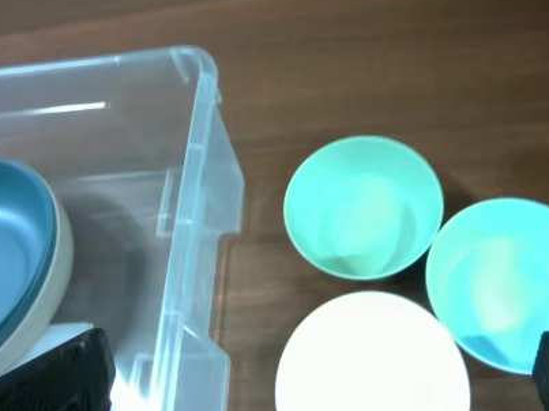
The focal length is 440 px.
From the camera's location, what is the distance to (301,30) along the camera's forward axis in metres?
0.495

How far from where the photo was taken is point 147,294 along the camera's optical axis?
38.6cm

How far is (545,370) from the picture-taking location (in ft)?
0.283

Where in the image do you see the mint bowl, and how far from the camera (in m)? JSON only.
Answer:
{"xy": [363, 206], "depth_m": 0.374}

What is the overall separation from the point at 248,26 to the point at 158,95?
0.703 ft

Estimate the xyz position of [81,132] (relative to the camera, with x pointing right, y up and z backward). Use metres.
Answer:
(-0.162, 0.062, -0.398)

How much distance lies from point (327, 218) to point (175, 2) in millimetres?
360

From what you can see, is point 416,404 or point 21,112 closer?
point 416,404

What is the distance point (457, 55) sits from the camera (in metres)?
0.430

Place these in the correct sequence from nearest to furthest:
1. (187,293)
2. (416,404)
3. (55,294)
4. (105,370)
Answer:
(105,370), (187,293), (416,404), (55,294)

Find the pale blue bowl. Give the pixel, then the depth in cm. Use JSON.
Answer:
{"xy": [519, 281], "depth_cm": 31.5}

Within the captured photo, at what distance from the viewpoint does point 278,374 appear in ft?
0.939

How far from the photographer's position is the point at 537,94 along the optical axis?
38.7 centimetres

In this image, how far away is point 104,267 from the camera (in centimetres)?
40.8

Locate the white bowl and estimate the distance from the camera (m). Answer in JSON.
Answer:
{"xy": [369, 361], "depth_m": 0.319}

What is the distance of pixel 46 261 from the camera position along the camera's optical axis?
34.8cm

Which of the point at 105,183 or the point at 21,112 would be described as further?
the point at 105,183

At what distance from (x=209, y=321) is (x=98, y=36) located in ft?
1.329

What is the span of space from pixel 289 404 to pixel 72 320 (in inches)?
8.09

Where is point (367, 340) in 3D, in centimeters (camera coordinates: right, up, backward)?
(6.9, -10.0, -32.3)
